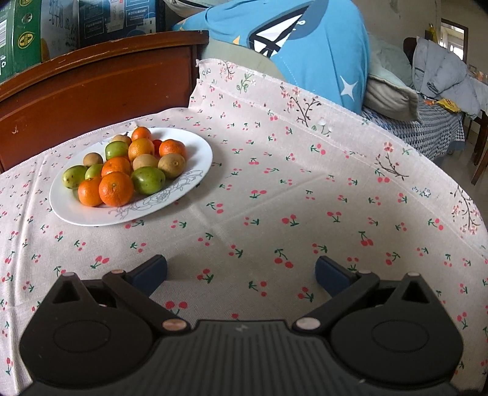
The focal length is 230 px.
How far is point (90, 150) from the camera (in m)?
0.268
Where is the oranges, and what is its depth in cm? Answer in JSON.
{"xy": [116, 189], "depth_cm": 17.4}
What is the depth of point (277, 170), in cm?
25.0
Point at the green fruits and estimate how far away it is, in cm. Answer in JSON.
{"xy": [148, 180], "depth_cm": 19.4}
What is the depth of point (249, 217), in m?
0.190
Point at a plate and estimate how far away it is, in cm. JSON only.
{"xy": [195, 146], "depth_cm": 27.1}
